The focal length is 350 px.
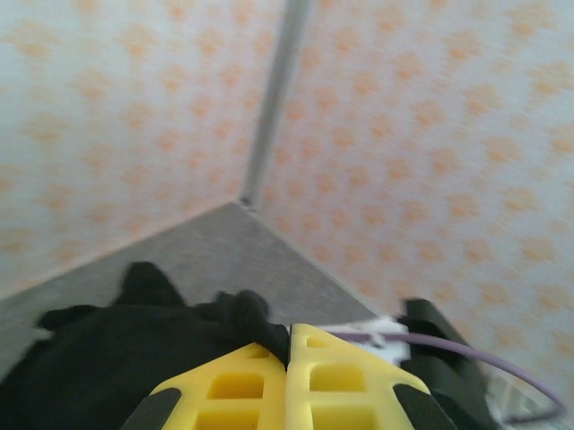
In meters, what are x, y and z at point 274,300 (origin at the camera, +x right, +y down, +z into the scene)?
(-0.016, 0.178, 0.739)

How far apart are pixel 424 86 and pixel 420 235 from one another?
0.297 meters

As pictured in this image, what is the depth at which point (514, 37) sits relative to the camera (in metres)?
0.537

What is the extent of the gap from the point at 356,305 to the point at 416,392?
75.9 centimetres

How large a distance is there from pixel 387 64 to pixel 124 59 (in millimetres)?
466

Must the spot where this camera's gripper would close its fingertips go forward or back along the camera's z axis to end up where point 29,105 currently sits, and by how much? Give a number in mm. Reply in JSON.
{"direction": "forward", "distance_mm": 384}

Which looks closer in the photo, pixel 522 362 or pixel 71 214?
pixel 71 214

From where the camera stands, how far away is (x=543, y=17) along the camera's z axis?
51.0 centimetres

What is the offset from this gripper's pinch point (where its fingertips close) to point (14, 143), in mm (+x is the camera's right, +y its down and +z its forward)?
(-378, -136, 398)

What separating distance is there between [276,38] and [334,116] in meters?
0.208

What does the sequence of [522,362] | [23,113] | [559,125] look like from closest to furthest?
1. [23,113]
2. [559,125]
3. [522,362]

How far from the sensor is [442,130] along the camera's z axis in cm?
64.6

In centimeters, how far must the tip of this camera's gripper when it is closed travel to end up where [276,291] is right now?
67.8

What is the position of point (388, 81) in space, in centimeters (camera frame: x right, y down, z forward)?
(20.5, -25.9, 67.8)

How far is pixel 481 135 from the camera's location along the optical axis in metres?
0.609

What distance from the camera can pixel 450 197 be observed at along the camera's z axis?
0.677 metres

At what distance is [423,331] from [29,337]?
58.4cm

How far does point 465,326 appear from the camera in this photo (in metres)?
0.743

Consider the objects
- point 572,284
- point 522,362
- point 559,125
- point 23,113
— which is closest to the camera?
point 23,113

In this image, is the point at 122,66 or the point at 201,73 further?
the point at 201,73

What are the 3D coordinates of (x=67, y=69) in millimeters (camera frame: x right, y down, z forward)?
(-301, -205, 489)

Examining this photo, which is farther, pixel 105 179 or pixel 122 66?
pixel 105 179

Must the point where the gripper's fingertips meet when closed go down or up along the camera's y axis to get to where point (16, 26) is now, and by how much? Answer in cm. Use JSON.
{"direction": "up", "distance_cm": 26.3}

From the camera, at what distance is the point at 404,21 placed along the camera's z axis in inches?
24.59

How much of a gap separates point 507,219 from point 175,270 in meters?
0.643

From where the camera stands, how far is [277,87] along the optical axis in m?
0.822

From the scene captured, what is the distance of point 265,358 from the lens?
0.076 metres
